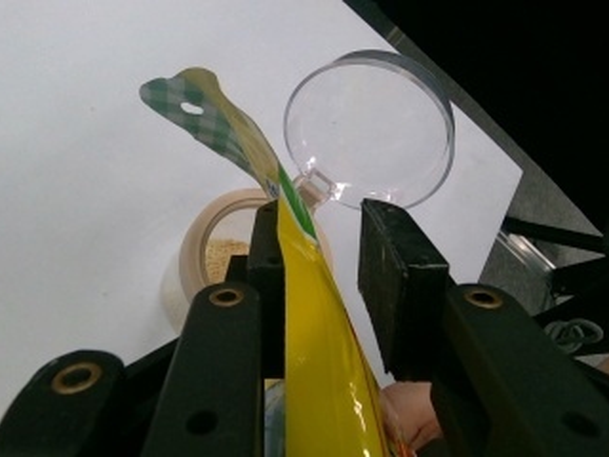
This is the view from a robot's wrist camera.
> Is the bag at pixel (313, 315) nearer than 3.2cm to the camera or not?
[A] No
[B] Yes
A
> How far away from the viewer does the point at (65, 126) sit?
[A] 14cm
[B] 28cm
B
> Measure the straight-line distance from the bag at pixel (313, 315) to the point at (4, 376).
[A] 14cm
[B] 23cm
B
